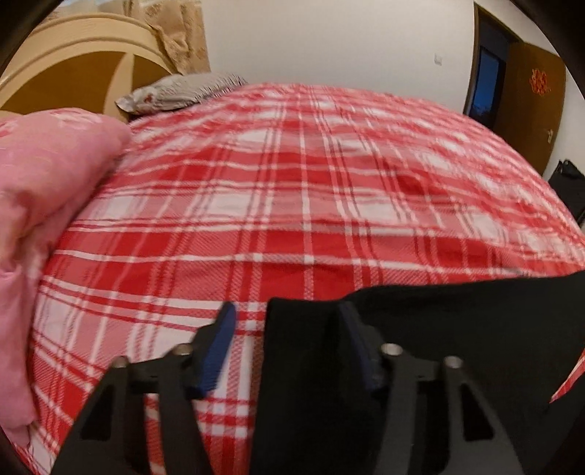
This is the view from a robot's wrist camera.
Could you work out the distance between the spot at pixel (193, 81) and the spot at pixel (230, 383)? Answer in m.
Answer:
0.983 m or so.
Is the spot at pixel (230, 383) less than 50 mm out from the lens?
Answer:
no
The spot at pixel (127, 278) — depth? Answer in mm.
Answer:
160 mm or so.
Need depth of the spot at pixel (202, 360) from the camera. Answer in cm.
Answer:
That's 6.9 cm.
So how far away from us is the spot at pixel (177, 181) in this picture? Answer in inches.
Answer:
It's about 10.2 in away.
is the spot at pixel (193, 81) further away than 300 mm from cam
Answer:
yes
